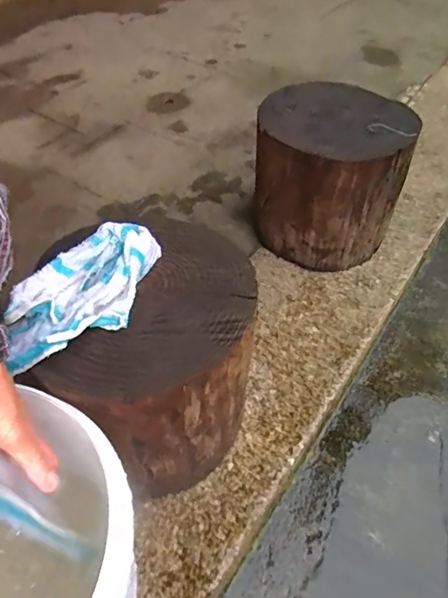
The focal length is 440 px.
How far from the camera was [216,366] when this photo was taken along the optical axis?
0.427 metres

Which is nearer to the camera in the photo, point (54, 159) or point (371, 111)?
point (371, 111)

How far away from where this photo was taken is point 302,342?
751mm

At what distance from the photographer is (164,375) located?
0.410 meters

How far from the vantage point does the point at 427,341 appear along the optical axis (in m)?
0.890

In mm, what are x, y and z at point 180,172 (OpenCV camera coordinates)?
(-109, -314, 1108)

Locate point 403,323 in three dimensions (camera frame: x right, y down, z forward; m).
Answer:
(0.374, 0.050, 0.923)

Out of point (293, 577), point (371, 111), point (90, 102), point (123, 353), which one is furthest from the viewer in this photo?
point (90, 102)

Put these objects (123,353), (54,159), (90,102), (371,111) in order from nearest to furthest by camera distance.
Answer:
(123,353), (371,111), (54,159), (90,102)

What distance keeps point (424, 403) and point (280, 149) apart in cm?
51.1

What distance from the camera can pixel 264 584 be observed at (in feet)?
1.976

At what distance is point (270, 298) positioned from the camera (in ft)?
2.685

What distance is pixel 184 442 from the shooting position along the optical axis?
49.1 cm

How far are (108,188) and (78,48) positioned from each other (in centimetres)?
108.8

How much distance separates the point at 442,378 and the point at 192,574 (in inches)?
22.34

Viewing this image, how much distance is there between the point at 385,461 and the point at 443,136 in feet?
3.245

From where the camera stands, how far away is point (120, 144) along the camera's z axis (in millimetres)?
1190

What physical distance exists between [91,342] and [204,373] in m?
0.117

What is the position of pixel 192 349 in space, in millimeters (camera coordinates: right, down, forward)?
(-31, 49, 433)

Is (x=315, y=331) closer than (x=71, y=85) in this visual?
Yes

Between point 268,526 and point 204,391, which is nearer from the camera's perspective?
point 204,391

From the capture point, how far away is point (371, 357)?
2.787 feet

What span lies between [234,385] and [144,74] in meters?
1.392
